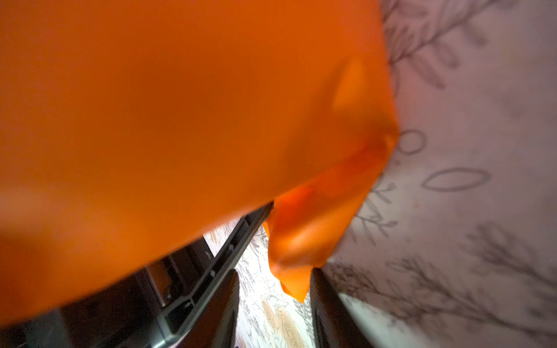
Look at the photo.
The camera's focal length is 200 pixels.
- I wonder if the spot at (233, 255) is further away from the camera than the spot at (290, 315). (yes/no)
- No.
- The spot at (233, 255) to the spot at (137, 280), how far?
- My estimate is 5.2 centimetres.
- depth from camera for the spot at (79, 331)
- About 8.0 centimetres from the camera.
- The spot at (203, 243) or the spot at (229, 288): which one is farther away from the camera?
- That's the spot at (203, 243).
- From where this photo was taken, how far away is the spot at (137, 280)?
- Close to 10.4 centimetres.
- How distant is the spot at (79, 331) from the spot at (283, 318)?
- 12.1 centimetres
- I'm wondering how far the spot at (290, 315) is from the spot at (229, 288).
- About 8.3 centimetres apart.
